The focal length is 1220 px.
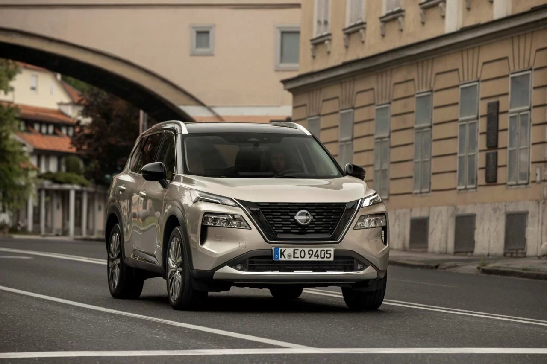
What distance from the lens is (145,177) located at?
12.1 metres

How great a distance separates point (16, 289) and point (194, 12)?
29.5 m

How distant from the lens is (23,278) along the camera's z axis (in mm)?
16234

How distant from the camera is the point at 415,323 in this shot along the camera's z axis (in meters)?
10.5

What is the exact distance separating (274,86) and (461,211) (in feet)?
54.9

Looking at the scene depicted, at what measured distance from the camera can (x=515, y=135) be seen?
1001 inches

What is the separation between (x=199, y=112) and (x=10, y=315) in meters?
32.1

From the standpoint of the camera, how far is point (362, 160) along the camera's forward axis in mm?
32875

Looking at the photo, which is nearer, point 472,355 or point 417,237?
point 472,355

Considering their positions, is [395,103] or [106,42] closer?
[395,103]

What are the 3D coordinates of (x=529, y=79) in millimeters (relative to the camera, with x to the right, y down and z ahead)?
(5213, -2090, 24953)

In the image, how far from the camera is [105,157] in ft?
229

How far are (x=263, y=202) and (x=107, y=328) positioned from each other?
2095 mm

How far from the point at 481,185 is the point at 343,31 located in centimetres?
886

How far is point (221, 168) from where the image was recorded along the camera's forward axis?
12.0 m

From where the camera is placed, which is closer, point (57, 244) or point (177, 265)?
point (177, 265)

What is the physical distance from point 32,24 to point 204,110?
21.5ft

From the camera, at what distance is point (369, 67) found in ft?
105

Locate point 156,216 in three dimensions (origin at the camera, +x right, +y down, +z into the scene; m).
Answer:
(-1.16, 0.34, 12.12)

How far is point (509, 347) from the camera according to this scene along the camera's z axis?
870 cm

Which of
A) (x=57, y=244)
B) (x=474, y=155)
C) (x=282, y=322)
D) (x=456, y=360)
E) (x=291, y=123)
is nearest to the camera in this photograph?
(x=456, y=360)

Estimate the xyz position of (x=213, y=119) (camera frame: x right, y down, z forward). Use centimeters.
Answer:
(-209, -217, 4262)

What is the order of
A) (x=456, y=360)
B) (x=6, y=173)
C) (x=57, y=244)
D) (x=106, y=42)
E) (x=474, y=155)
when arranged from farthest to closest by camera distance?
(x=6, y=173) > (x=106, y=42) > (x=57, y=244) > (x=474, y=155) > (x=456, y=360)
